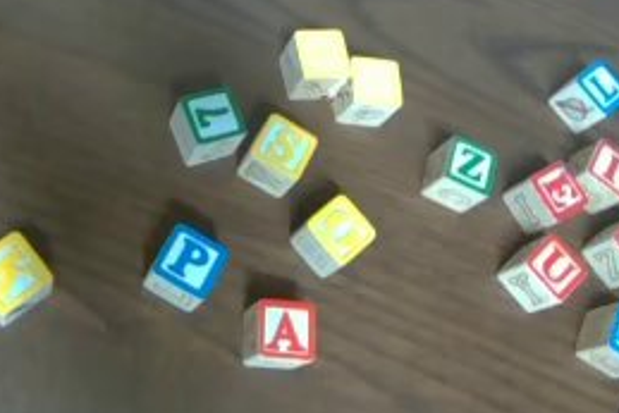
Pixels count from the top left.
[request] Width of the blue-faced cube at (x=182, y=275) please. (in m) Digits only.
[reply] 0.032
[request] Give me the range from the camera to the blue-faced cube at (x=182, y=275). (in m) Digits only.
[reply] 0.382
